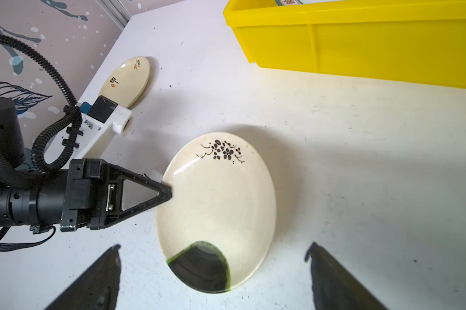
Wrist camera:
- What planar nudge makes the fingers point straight at the yellow bin at (445, 38)?
- Right 0.182 metres / up 0.075 metres
- Determine how far the end effector tips are from the cream plate at (215, 221).
- 0.152 metres
- Estimate depth: the yellow bin at (445, 38).
- 0.172 metres
